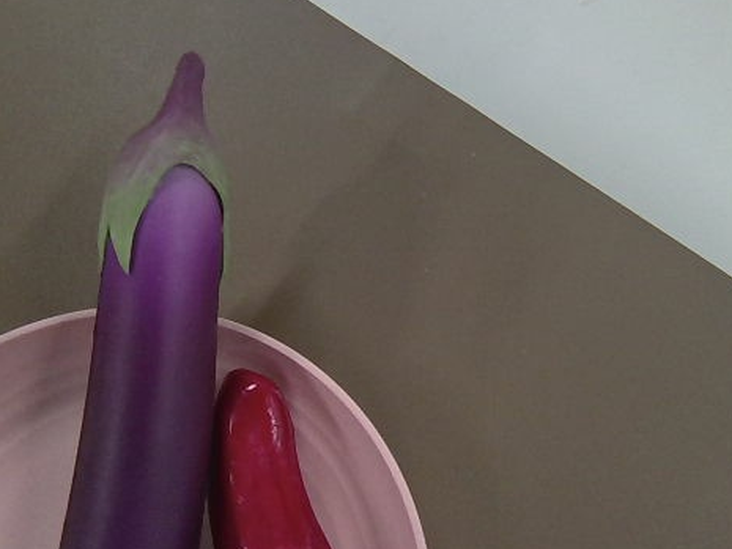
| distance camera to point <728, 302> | 28.3 cm |
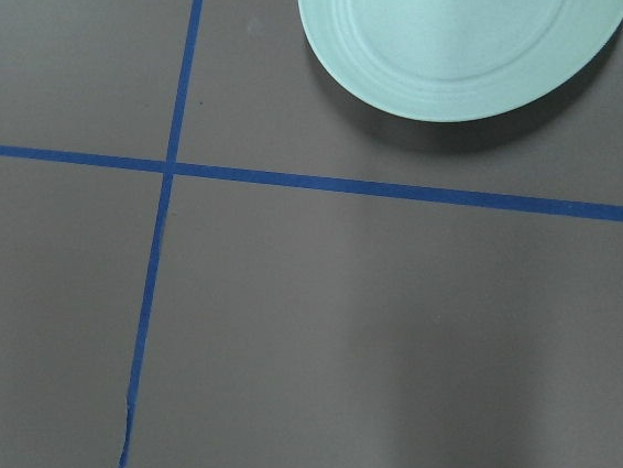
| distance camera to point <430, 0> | 37.3 cm |
